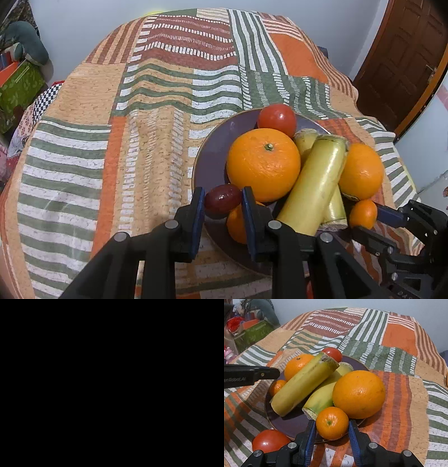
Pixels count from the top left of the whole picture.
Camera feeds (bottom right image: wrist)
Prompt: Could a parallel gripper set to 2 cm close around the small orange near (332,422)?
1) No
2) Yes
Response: 1

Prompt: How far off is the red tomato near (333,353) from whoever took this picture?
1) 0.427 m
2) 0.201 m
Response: 2

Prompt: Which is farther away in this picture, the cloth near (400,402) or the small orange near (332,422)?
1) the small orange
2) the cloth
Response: 2

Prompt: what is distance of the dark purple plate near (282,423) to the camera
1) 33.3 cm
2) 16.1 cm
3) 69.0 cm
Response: 2

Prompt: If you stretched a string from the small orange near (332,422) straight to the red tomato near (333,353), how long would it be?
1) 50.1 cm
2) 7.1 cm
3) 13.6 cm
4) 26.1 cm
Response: 3

